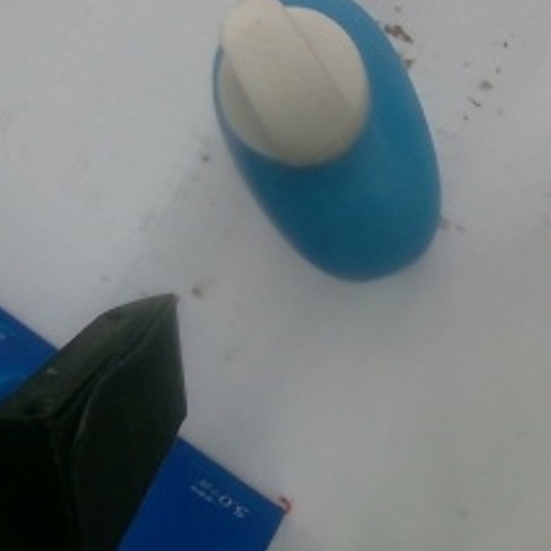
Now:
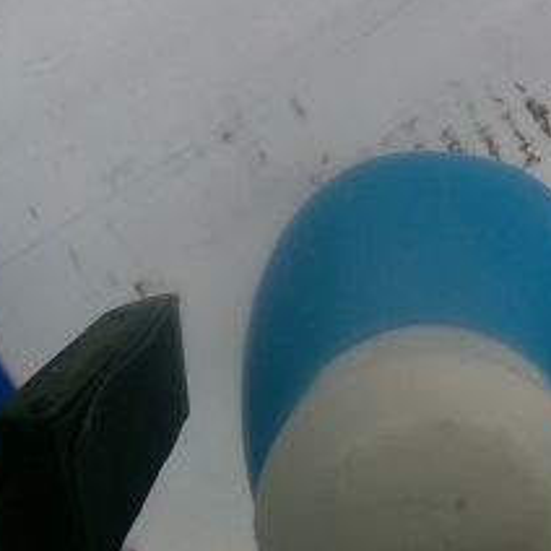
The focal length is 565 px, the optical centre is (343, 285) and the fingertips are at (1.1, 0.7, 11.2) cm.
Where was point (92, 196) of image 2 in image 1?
[138, 245]
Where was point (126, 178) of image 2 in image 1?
[154, 221]
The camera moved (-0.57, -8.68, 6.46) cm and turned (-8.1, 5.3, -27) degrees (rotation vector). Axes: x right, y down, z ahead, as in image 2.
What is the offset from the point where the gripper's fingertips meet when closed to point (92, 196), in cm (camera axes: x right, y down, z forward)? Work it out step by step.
In image 1: (138, 245)
Lens distortion: small
Corrected for the turn = (138, 245) rotated by (8.1, -5.3, 27) degrees = (134, 55)
Parallax in y = 55 - 196 = -141 px
Pixels from centre = 55 - 285 = -230 px
Depth = (focal length * move down - pixels from centre * move ahead) / parallax = (565 * (-8.68) - (-230) * 6.46) / (-141) = (-4904.2 - (-1485.8)) / (-141) = -3418.4 / (-141) = 24.2 cm
Right of the camera = (x - centre x) * depth / focal length = (92 - 343) * 24.2 / 565 = -10.8 cm
Down from the camera = (y - centre y) * depth / focal length = (196 - 285) * 24.2 / 565 = -3.8 cm
From the fingertips = (right, down, depth) - fingertips = (-10.8, -3.8, 24.2) - (1.1, 0.7, 11.2) = (-11.9, -4.5, 13.0) cm
Is that point where the fingertips would close? no
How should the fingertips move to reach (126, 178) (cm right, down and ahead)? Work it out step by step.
In image 1: (154, 221)
Lens distortion: small
Corrected for the turn = (154, 221) rotated by (8.1, -5.3, 27) degrees = (161, 39)
Parallax in y = 39 - 178 = -139 px
Pixels from centre = 39 - 285 = -246 px
Depth = (focal length * move down - pixels from centre * move ahead) / parallax = (565 * (-8.68) - (-246) * 6.46) / (-139) = (-4904.2 - (-1589.16)) / (-139) = -3315.04 / (-139) = 23.8 cm
Right of the camera = (x - centre x) * depth / focal length = (126 - 343) * 23.8 / 565 = -9.1 cm
Down from the camera = (y - centre y) * depth / focal length = (178 - 285) * 23.8 / 565 = -4.5 cm
From the fingertips = (right, down, depth) - fingertips = (-9.1, -4.5, 23.8) - (1.1, 0.7, 11.2) = (-10.2, -5.2, 12.6) cm
Is that point where the fingertips would close? no
